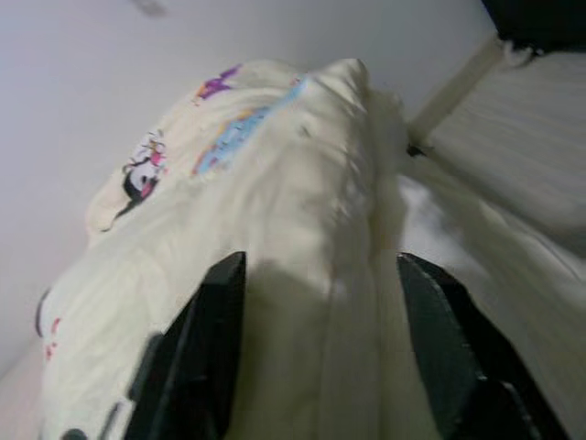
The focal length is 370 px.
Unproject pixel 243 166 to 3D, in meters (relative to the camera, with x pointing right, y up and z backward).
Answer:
(-0.026, 0.027, -0.208)

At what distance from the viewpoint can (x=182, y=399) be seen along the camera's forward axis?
68 mm

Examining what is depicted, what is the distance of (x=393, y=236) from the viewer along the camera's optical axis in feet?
0.628

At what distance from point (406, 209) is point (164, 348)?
0.525ft

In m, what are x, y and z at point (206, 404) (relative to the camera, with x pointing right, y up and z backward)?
(-0.016, -0.037, -0.073)

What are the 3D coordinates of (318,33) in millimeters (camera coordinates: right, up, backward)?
(65, 413, -848)

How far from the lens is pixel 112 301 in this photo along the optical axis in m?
0.254

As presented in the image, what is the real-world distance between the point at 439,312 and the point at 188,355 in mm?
56

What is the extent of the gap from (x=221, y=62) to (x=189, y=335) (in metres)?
0.852

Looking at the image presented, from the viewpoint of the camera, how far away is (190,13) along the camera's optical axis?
791 millimetres

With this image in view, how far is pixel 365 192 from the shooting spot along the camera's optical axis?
0.191 m

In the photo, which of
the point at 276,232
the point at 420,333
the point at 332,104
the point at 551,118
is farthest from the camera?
the point at 551,118

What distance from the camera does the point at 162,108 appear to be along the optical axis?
2.747 feet

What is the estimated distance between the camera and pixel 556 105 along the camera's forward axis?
0.817m

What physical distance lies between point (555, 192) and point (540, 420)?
2.835 feet

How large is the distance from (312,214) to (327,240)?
18mm

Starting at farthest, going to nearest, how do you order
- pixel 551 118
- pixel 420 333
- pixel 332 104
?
pixel 551 118 > pixel 332 104 > pixel 420 333

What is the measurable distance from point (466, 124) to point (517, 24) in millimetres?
235

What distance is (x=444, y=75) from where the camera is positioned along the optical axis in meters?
0.945

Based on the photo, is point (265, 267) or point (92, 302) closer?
point (265, 267)

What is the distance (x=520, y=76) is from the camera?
907mm

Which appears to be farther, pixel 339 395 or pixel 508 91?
pixel 508 91

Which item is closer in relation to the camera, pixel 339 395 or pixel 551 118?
pixel 339 395
